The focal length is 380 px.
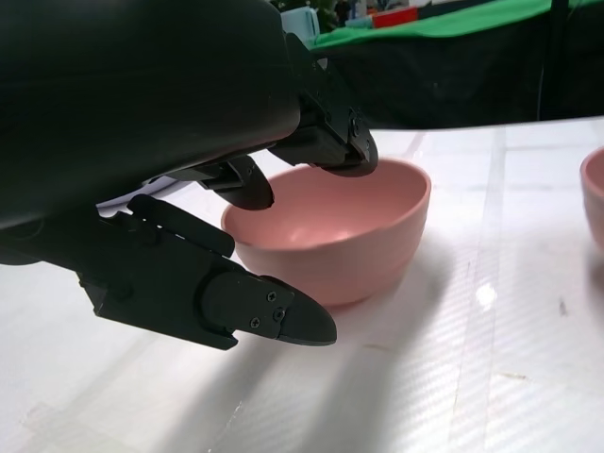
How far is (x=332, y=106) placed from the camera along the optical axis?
124 mm

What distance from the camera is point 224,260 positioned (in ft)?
0.351

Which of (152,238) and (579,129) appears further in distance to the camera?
(579,129)

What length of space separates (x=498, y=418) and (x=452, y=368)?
0.089 ft

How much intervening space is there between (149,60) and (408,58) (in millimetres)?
870

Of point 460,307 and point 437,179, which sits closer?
point 460,307

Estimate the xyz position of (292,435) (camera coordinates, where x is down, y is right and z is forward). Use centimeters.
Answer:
(8.4, -0.6, 15.0)

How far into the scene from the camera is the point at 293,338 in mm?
122

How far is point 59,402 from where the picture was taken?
0.189 meters

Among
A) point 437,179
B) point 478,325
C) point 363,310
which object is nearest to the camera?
point 478,325

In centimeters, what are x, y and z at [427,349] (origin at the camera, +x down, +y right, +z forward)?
(5.8, 5.7, 17.6)

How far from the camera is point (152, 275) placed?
91 millimetres

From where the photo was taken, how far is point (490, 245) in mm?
240

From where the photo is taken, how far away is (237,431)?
0.513ft

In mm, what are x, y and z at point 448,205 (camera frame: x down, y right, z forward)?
(-17, 114, 301)

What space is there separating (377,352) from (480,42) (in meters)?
0.761

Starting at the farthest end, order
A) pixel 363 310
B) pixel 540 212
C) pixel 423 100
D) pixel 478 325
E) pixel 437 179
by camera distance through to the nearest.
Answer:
pixel 423 100, pixel 437 179, pixel 540 212, pixel 363 310, pixel 478 325

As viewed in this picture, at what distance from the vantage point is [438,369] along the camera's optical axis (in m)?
0.165

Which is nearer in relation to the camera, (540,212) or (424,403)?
(424,403)

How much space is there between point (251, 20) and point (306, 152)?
0.055 m

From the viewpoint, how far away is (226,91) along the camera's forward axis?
0.237 feet

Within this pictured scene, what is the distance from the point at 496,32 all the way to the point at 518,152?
479mm

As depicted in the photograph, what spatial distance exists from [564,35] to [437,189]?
1.865 ft
